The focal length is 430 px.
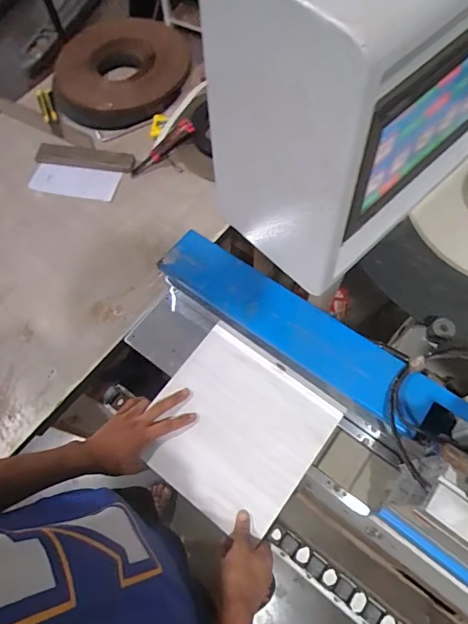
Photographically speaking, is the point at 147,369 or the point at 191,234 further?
the point at 147,369

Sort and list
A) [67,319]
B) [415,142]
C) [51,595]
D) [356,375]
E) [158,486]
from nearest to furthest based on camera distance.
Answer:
[51,595] < [415,142] < [356,375] < [67,319] < [158,486]

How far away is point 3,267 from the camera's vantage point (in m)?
0.926

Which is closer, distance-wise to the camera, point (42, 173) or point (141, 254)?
point (141, 254)

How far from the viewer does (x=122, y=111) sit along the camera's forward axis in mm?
1044

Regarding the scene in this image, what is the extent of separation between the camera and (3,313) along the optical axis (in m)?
0.879

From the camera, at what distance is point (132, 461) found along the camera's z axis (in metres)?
0.679

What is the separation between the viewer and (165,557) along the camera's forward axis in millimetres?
506

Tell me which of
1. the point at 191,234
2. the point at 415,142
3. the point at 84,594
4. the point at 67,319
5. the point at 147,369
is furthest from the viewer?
the point at 147,369

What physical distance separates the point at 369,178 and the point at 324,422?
0.435 metres

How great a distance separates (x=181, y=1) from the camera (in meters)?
2.131

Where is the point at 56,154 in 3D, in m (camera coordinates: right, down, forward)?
(-0.413, -0.366, 0.987)

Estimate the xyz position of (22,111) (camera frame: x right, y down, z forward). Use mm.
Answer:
(-521, -493, 1045)

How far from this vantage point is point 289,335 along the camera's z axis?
73.6 cm

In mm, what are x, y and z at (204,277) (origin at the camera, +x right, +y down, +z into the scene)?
(-54, -62, 772)

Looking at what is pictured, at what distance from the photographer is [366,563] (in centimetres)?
139.3

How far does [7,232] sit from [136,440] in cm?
59.1

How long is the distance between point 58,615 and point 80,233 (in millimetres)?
779

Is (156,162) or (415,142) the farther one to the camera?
(156,162)

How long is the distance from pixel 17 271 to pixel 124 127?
432mm

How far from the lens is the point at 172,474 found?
27.67 inches

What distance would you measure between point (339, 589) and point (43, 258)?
2.766 feet

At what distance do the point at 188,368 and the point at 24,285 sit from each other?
1.367 feet
